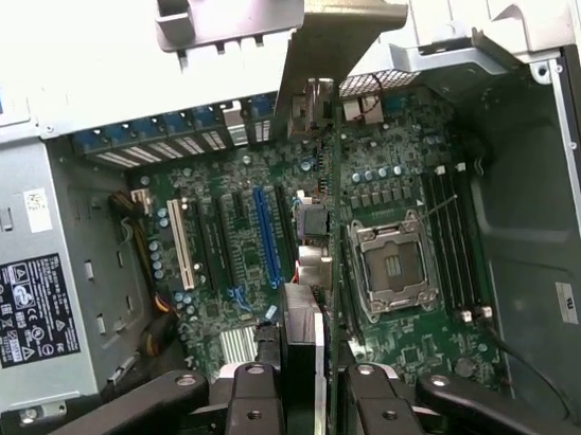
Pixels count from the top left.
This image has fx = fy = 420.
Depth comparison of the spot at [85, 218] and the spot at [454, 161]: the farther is the spot at [454, 161].
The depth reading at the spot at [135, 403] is 3.5 inches.
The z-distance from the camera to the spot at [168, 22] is 15.0 inches.
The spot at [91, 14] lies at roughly 16.3 inches from the camera.
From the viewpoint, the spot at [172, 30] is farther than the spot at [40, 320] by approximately 5.4 inches.
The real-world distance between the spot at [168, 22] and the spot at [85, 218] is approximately 8.0 inches.
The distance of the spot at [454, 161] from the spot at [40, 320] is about 14.7 inches.
